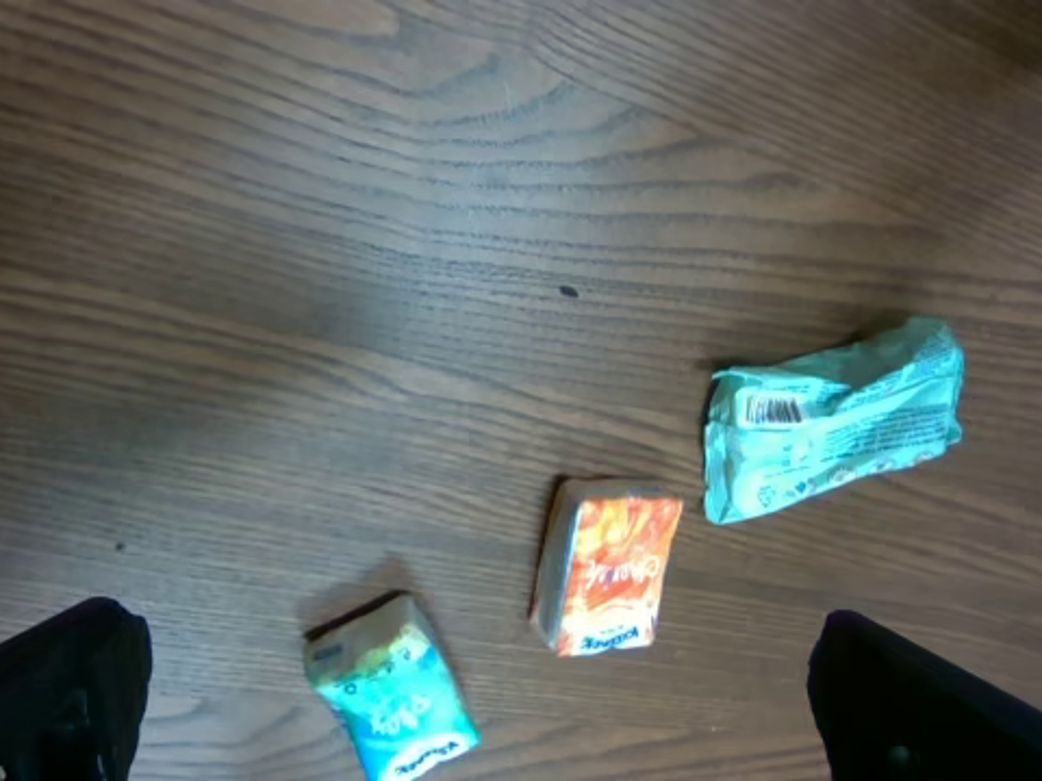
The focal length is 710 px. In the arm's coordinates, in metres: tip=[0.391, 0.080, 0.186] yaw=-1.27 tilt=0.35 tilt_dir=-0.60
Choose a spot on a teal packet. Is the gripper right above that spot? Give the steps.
Teal packet: at (828, 419)
Going straight down, the gripper lands at: (334, 364)
Offset right in the image ≈ 0.211 m
Offset up in the image ≈ -0.029 m
Image right, in the arm's axes = (cos(yaw), sin(yaw)) = (cos(-1.27), sin(-1.27)) = (0.296, -0.955)
Image up, in the arm's axes = (-sin(yaw), cos(yaw)) = (0.955, 0.296)
Move = offset right * image right + offset up * image up = 0.211 * (0.296, -0.955) + (-0.029) * (0.955, 0.296) = (0.035, -0.210) m
Goal = tip + move = (0.391, 0.080) + (0.035, -0.210) = (0.426, -0.130) m
Length of the move = sqrt(0.035^2 + (-0.210)^2) = 0.213 m
Lined up (within 0.02 m)? 0.213 >= 0.02, so no
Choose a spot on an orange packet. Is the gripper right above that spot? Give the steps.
Orange packet: at (615, 517)
Going straight down, the gripper lands at: (334, 364)
Offset right in the image ≈ 0.112 m
Offset up in the image ≈ -0.066 m
Image right, in the arm's axes = (cos(yaw), sin(yaw)) = (cos(-1.27), sin(-1.27)) = (0.296, -0.955)
Image up, in the arm's axes = (-sin(yaw), cos(yaw)) = (0.955, 0.296)
Move = offset right * image right + offset up * image up = 0.112 * (0.296, -0.955) + (-0.066) * (0.955, 0.296) = (-0.030, -0.126) m
Goal = tip + move = (0.391, 0.080) + (-0.030, -0.126) = (0.361, -0.046) m
Length of the move = sqrt((-0.030)^2 + (-0.126)^2) = 0.130 m
Lined up (within 0.02 m)? 0.130 >= 0.02, so no
